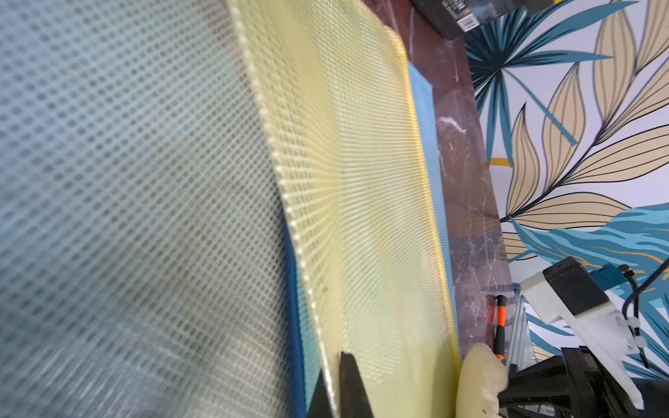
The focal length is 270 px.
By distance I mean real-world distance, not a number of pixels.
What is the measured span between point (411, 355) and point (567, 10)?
61.4 centimetres

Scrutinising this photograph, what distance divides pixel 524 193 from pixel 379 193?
539mm

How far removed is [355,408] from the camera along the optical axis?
0.226 feet

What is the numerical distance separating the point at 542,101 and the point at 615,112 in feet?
0.36

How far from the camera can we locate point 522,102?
541mm

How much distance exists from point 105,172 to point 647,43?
27.58 inches

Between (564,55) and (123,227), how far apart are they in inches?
26.77

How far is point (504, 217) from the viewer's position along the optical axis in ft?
2.01

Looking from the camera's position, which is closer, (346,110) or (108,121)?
(108,121)

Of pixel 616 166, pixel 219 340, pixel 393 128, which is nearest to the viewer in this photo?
pixel 219 340

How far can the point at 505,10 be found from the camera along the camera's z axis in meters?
0.35

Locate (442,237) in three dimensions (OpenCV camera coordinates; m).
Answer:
(0.115, 0.028, 0.292)

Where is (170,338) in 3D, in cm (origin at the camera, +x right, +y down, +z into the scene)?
(-5.5, 4.1, 9.3)

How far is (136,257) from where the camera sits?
89 mm

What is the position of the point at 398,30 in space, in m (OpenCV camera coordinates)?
(0.067, -0.173, 0.284)

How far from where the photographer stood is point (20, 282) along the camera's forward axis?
2.75 inches

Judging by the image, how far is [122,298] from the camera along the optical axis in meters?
0.09

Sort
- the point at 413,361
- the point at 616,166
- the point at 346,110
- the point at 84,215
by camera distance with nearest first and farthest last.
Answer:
1. the point at 84,215
2. the point at 346,110
3. the point at 413,361
4. the point at 616,166

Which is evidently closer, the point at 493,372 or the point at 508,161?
the point at 493,372

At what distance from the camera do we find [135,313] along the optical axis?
8.7 cm

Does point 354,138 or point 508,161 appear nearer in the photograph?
point 354,138

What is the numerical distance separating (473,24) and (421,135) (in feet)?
0.70

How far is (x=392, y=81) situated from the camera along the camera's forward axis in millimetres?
245
